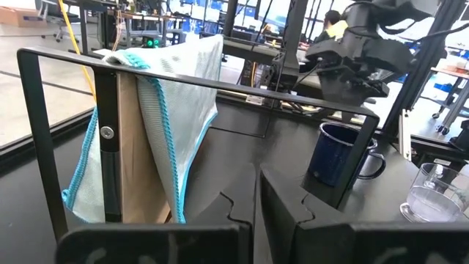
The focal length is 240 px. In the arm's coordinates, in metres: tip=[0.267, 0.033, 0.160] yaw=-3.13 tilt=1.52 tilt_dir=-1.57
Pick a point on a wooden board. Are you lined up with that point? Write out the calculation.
Wooden board: pixel (145, 207)
Where the gripper would land, going straight down: below the image
Error right in the image ~ -0.070 m
Error up in the image ~ 0.061 m
Image right, in the arm's axes = (cos(yaw), sin(yaw)) = (cos(-3.13), sin(-3.13)) = (-1.000, -0.012)
Image up, in the arm's axes = (-sin(yaw), cos(yaw)) = (0.012, -1.000)
Move = error right * image right + error up * image up = -0.070 * (-1.000, -0.012) + 0.061 * (0.012, -1.000) = (0.071, -0.060) m
New position = tip + move = (0.267, 0.033) + (0.071, -0.060) = (0.338, -0.027) m
Distance to move = sqrt(0.071**2 + (-0.060)**2) = 0.093 m
Lined up (within 0.02 m)? 0.093 >= 0.02, so no
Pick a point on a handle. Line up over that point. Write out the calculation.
Handle: pixel (363, 177)
Where the gripper would land, going straight down: below the image
Error right in the image ~ 0.279 m
Error up in the image ~ 0.311 m
Image right, in the arm's axes = (cos(yaw), sin(yaw)) = (cos(-3.13), sin(-3.13)) = (-1.000, -0.012)
Image up, in the arm's axes = (-sin(yaw), cos(yaw)) = (0.012, -1.000)
Move = error right * image right + error up * image up = 0.279 * (-1.000, -0.012) + 0.311 * (0.012, -1.000) = (-0.275, -0.314) m
New position = tip + move = (0.267, 0.033) + (-0.275, -0.314) = (-0.008, -0.281) m
Distance to move = sqrt((-0.275)**2 + (-0.314)**2) = 0.417 m
Already lined up (within 0.02 m)? 0.417 >= 0.02, so no
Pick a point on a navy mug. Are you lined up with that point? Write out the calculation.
Navy mug: pixel (325, 160)
Where the gripper would land, going straight down: below the image
Error right in the image ~ 0.167 m
Error up in the image ~ 0.268 m
Image right, in the arm's axes = (cos(yaw), sin(yaw)) = (cos(-3.13), sin(-3.13)) = (-1.000, -0.012)
Image up, in the arm's axes = (-sin(yaw), cos(yaw)) = (0.012, -1.000)
Move = error right * image right + error up * image up = 0.167 * (-1.000, -0.012) + 0.268 * (0.012, -1.000) = (-0.164, -0.270) m
New position = tip + move = (0.267, 0.033) + (-0.164, -0.270) = (0.103, -0.237) m
Distance to move = sqrt((-0.164)**2 + (-0.270)**2) = 0.316 m
Lined up (within 0.02 m)? 0.316 >= 0.02, so no
